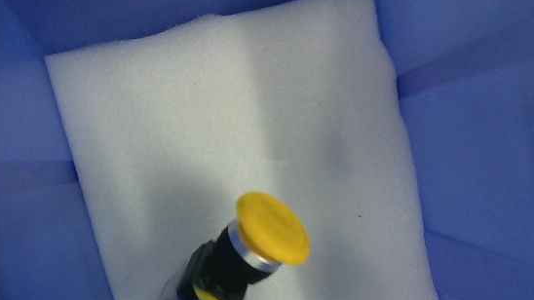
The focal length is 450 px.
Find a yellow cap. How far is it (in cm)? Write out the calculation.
Location: (271, 228)
Endpoints: (237, 209), (309, 251)
Apparent size = √((309 - 237)² + (251 - 209)²) = 83 px
Real size ≈ 3.5 cm
Depth = focal length × real size / apparent size = 450 × 3.5 / 83 = 19.0 cm
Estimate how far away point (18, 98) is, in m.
0.186
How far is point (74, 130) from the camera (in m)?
0.232
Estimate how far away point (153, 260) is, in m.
0.241
